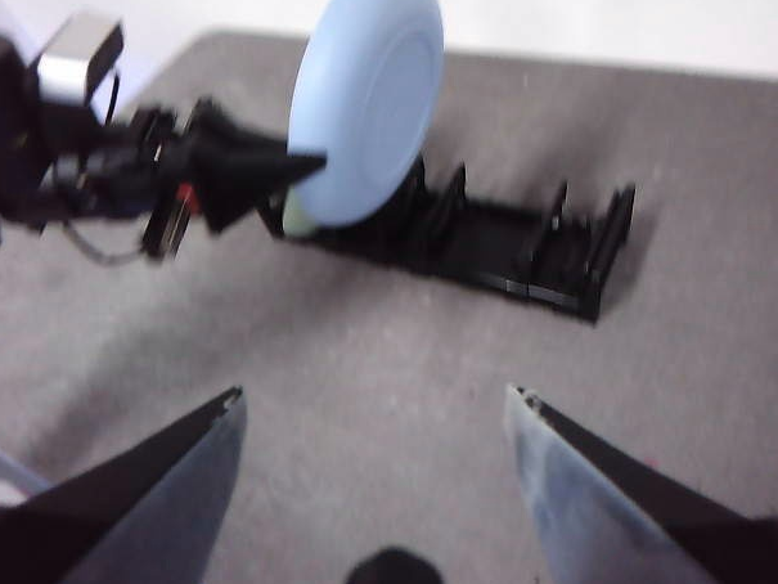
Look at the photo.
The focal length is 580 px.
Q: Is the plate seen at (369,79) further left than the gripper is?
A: yes
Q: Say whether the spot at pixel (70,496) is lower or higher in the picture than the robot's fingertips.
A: lower
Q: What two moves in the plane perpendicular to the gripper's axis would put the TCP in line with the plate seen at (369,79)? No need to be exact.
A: 1 cm left, 6 cm up
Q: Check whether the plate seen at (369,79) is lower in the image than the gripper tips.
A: no
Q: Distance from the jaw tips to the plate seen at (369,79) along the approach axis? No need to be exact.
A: 33 cm
